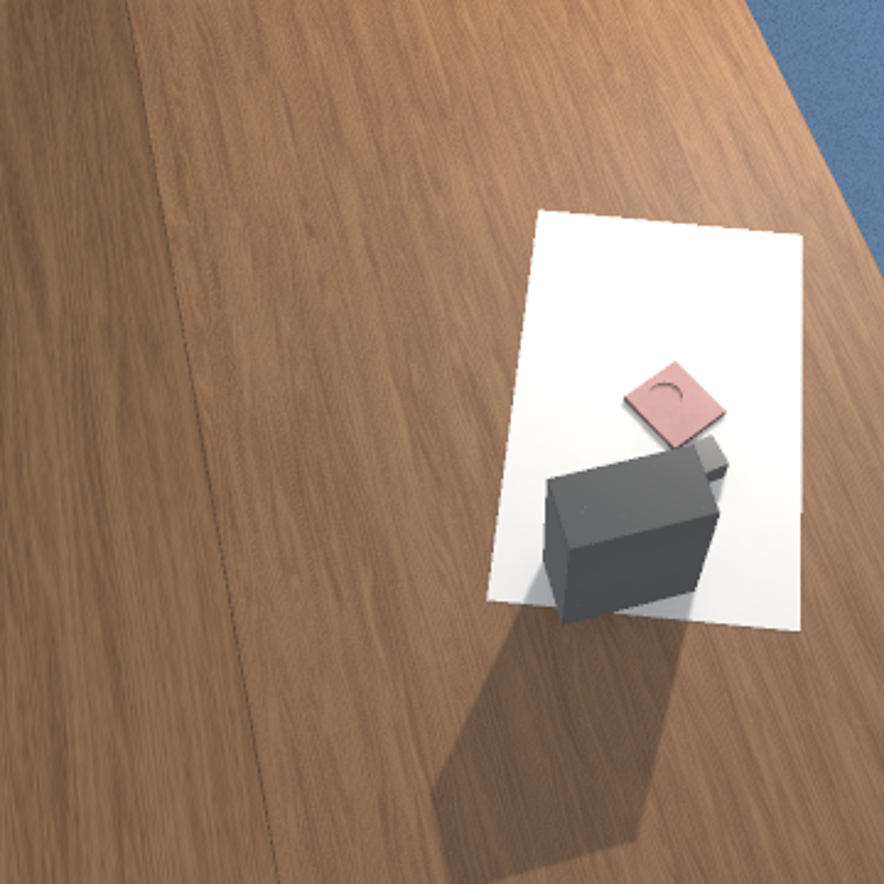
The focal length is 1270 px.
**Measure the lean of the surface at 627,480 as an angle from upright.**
90 degrees.

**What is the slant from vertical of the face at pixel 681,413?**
85 degrees.

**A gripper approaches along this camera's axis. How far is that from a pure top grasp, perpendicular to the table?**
29 degrees.

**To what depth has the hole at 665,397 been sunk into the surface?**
0.3 cm.

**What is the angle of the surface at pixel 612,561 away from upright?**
0 degrees.

